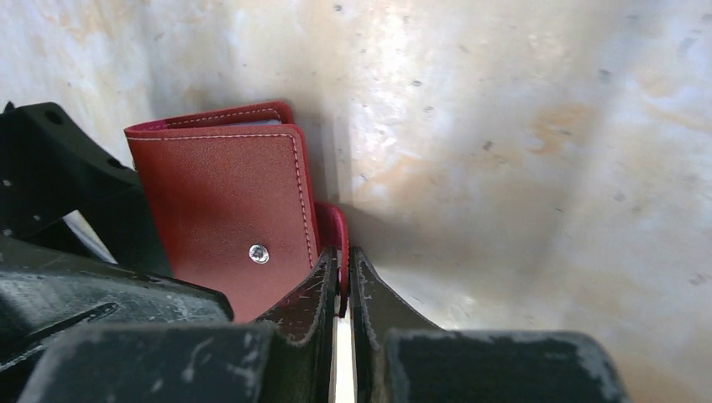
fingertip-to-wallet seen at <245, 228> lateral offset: 4.1 centimeters to the left
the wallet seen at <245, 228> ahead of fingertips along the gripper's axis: 0.6 centimeters
